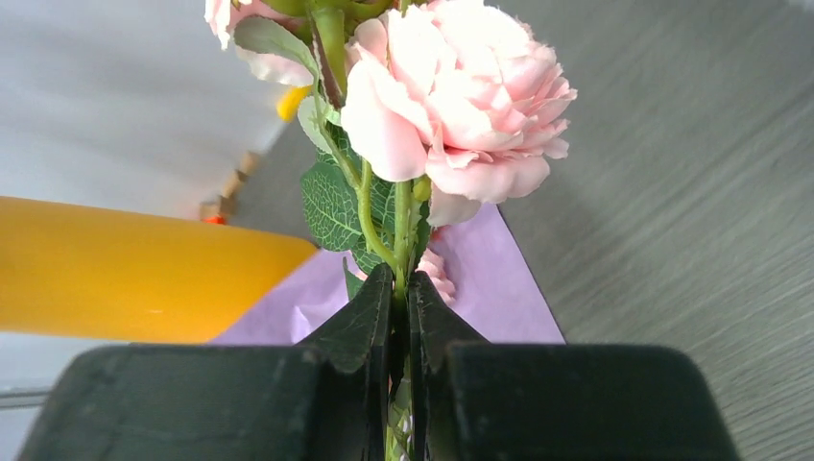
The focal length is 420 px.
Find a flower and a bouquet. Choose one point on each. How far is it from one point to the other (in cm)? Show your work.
Flower: pixel (459, 98), depth ≈ 9.2 cm
Bouquet: pixel (431, 95), depth ≈ 9.4 cm
Offset across the image ≈ 0.6 cm
Depth offset = 9.4 − 9.2 = 0.2 cm
Distance = √(offset across the image² + depth offset²) = √(0.6² + 0.2²) = 0.6 cm
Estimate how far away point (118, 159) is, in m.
0.555
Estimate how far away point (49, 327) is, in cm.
28.4
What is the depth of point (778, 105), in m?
0.223
